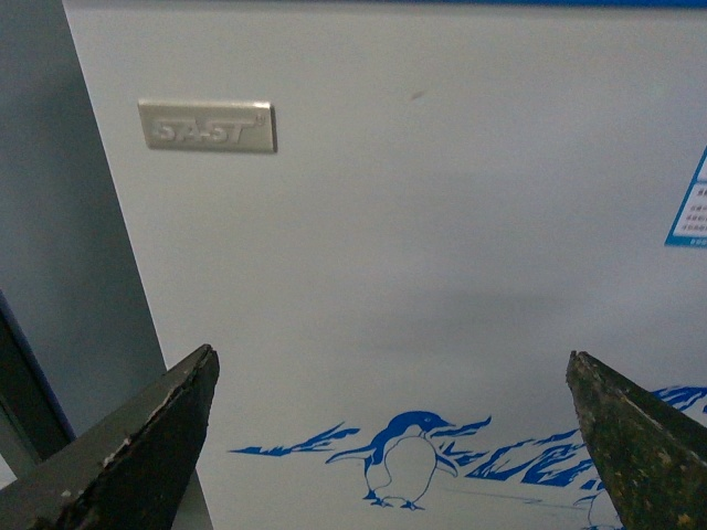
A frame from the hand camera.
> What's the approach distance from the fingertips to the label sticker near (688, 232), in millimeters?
Estimated 139 mm.
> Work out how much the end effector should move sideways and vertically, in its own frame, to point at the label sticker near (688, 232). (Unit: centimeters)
You'd move 17.5 cm right and 3.2 cm down.
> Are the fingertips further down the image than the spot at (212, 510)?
No.
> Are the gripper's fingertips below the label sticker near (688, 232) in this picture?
Yes.
